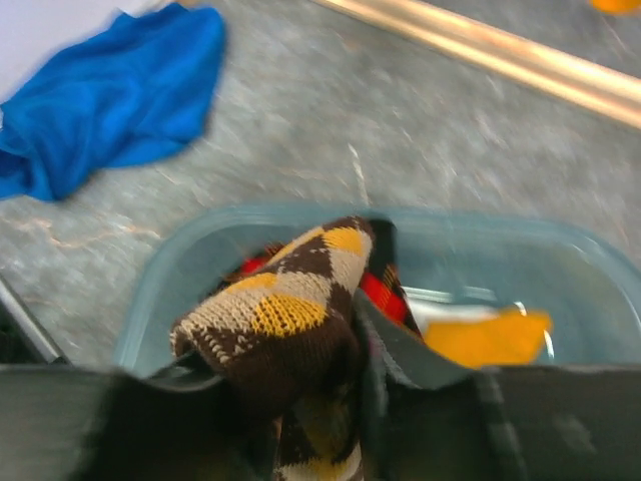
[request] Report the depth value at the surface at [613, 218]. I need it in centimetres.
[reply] 35.0 centimetres.
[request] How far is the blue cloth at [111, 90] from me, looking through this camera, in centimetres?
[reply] 42.9 centimetres.
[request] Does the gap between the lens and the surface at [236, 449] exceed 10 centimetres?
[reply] No.
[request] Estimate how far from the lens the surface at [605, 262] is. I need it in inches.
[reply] 10.2 inches.
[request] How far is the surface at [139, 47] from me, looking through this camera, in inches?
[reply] 18.1 inches.
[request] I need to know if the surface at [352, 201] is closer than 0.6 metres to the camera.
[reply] Yes.
